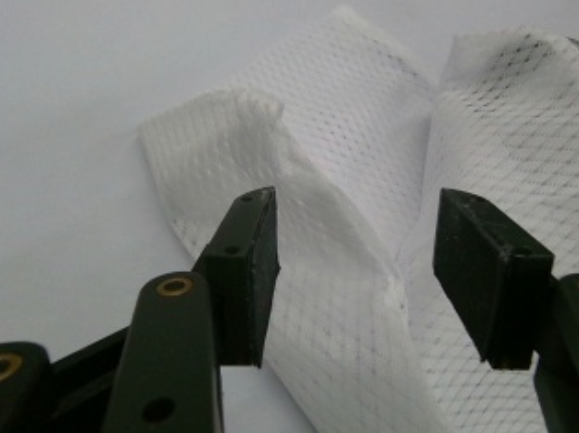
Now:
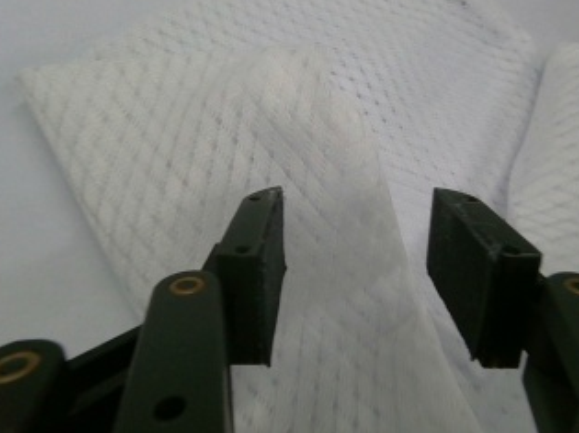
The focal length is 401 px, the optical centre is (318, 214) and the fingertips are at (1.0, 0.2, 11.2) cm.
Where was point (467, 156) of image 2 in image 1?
[406, 192]
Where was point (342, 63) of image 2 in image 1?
[332, 116]
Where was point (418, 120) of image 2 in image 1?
[377, 159]
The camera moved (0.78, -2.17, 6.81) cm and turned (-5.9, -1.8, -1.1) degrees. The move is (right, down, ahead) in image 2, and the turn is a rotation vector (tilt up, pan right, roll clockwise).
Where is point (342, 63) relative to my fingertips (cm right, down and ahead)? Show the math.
Match in image 1: (332, 116)
Lens distortion: small
Without the rotation = (332, 116) rotated by (5.9, 1.8, 1.1) degrees = (348, 71)
Parallax in y = 71 - 63 = 8 px, too small to triangulate
Estimated depth ≈ 16.2 cm
Right of the camera = (x - centre x) × depth / focal length = (342 - 318) × 16.2 / 401 = 1.0 cm
Down from the camera = (y - centre y) × depth / focal length = (63 - 214) × 16.2 / 401 = -6.1 cm
Offset = (right, down, depth) - fingertips = (1.0, -6.1, 16.2) - (1.0, 0.2, 11.2) = (0.0, -6.3, 5.0) cm
Would the fingertips close on that exact spot? no
